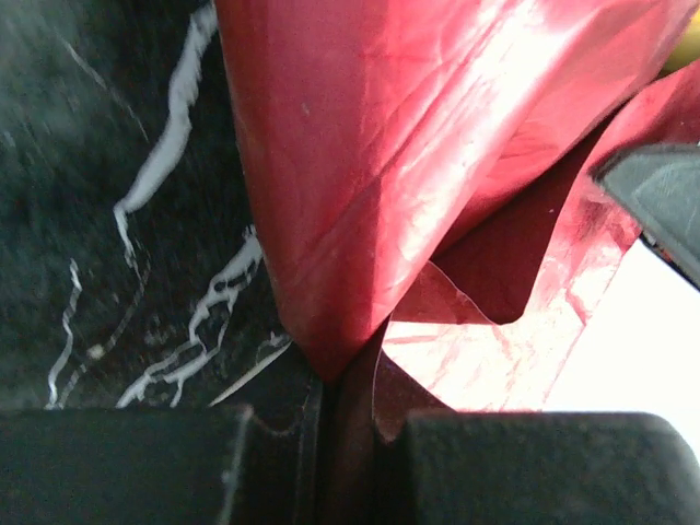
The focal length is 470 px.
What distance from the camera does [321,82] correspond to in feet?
0.238

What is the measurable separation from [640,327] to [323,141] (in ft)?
2.568

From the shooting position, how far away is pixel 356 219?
82 mm

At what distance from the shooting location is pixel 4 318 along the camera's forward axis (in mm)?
97

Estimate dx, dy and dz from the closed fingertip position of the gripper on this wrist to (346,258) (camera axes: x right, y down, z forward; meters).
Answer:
(0.003, -0.020, -0.064)

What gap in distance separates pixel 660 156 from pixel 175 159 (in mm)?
147

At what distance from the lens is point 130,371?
138 mm

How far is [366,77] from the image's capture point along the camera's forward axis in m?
0.072

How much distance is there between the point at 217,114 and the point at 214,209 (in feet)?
0.088

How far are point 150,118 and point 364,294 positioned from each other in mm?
56

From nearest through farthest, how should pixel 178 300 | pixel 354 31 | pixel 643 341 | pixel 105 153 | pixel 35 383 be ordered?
pixel 354 31
pixel 105 153
pixel 35 383
pixel 178 300
pixel 643 341

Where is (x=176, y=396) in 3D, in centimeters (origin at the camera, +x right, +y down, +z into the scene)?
(-6.1, 4.7, 16.5)

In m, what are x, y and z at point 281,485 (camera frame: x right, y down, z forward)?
(-0.007, 0.024, 0.051)

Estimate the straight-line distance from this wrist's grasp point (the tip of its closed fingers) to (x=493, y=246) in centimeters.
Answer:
5.8

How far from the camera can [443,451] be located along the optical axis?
32 mm

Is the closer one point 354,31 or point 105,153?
point 354,31

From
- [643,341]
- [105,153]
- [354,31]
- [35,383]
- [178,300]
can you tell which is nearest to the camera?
[354,31]

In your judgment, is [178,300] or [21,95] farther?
[178,300]

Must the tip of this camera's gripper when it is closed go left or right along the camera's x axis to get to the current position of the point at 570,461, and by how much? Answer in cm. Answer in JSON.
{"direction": "right", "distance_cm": 1.8}

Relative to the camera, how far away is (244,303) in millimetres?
161

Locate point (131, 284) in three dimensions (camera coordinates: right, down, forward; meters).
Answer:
(-0.055, 0.006, 0.118)

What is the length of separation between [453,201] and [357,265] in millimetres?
22

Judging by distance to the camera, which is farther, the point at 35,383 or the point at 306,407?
the point at 35,383

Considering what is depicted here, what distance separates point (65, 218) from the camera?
3.70 inches

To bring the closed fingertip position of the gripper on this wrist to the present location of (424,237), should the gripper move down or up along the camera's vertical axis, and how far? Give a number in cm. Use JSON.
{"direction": "up", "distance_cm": 2.4}

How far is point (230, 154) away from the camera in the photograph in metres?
0.116
